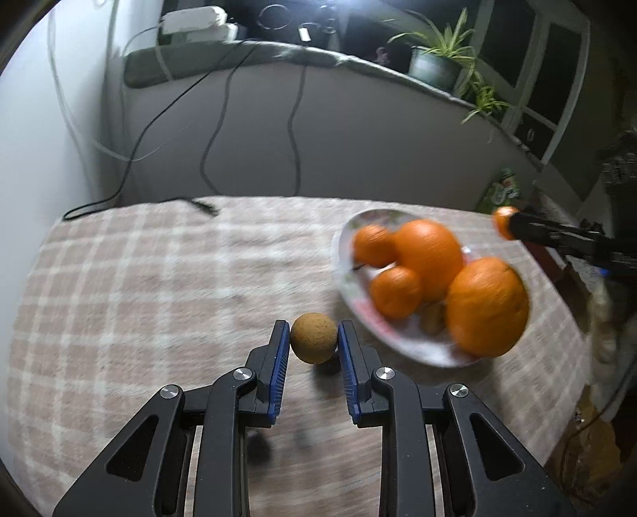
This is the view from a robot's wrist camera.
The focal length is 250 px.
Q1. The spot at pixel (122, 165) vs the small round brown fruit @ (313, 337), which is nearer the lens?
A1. the small round brown fruit @ (313, 337)

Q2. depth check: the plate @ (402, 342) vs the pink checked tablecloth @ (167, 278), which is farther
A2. the pink checked tablecloth

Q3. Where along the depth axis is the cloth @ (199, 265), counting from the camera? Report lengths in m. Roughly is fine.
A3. 0.19m

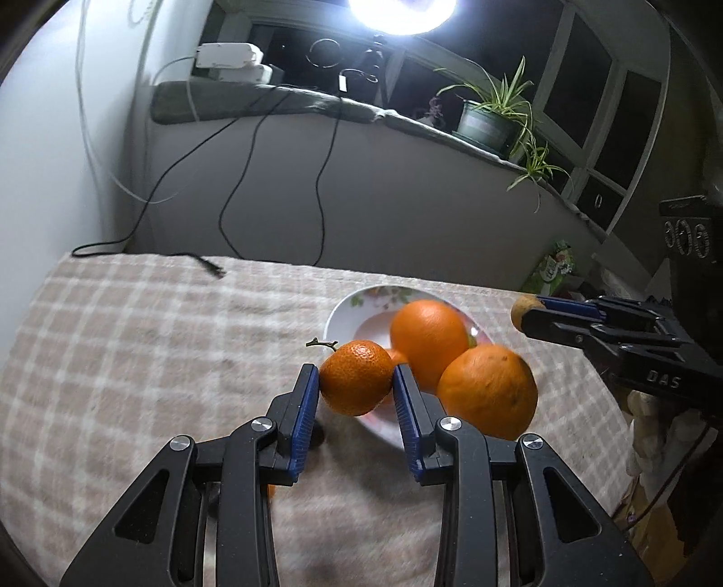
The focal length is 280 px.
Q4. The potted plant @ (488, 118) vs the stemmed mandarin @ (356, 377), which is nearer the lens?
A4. the stemmed mandarin

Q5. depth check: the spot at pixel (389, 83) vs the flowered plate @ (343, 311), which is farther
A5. the spot at pixel (389, 83)

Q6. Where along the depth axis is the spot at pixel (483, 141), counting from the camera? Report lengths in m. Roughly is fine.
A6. 0.55m

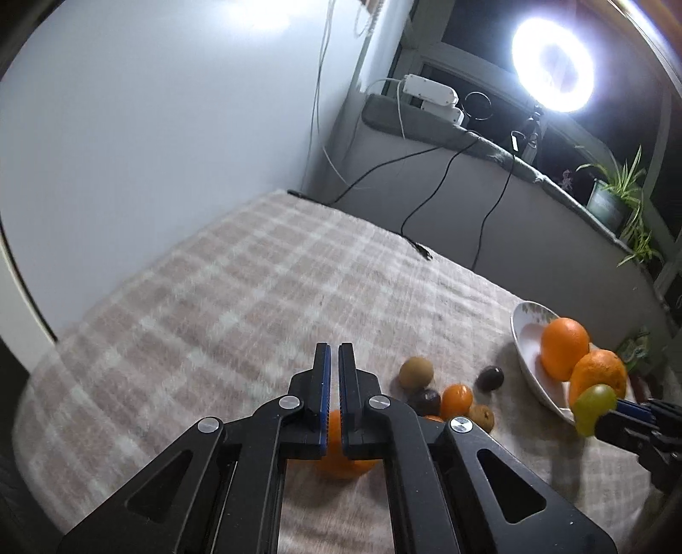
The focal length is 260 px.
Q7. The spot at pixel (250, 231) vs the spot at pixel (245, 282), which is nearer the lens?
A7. the spot at pixel (245, 282)

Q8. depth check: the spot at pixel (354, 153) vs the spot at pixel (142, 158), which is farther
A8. the spot at pixel (354, 153)

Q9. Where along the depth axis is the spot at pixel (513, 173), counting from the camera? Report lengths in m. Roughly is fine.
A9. 0.44m

